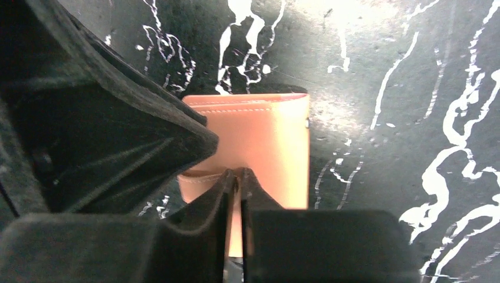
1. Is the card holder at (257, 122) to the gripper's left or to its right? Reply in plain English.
Pretty sure it's right.
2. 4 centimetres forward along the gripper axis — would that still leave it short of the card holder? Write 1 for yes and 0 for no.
0
